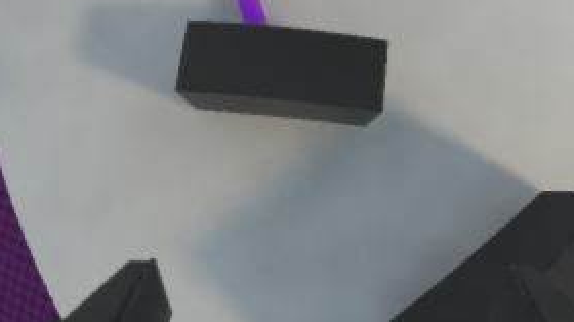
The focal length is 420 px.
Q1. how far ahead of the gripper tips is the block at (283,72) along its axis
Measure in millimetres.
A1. 91 mm

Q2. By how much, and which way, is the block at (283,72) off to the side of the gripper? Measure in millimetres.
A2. 18 mm to the left

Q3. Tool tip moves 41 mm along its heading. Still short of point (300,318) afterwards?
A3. Yes

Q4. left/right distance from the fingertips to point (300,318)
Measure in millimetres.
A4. 14 mm to the left

